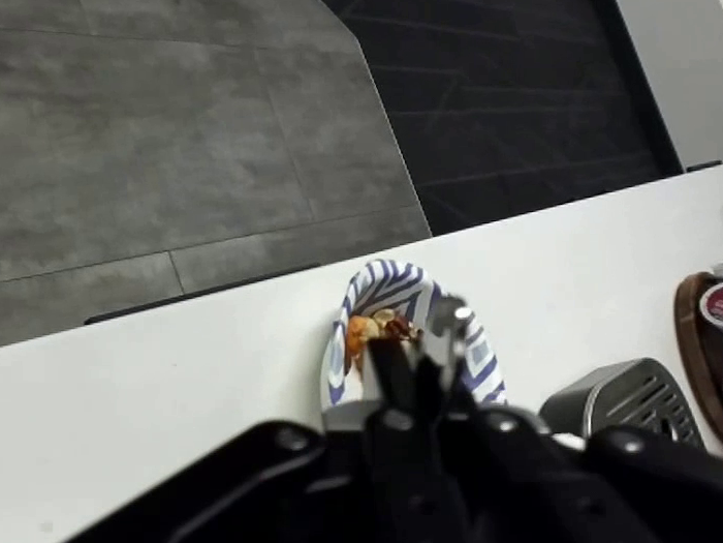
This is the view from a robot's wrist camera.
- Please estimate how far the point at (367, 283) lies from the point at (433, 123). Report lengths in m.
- 2.02 m
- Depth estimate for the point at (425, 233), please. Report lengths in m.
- 2.13 m
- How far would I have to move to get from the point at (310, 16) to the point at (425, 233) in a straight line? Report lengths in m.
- 0.66 m
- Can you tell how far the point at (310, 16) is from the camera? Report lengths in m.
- 2.05 m
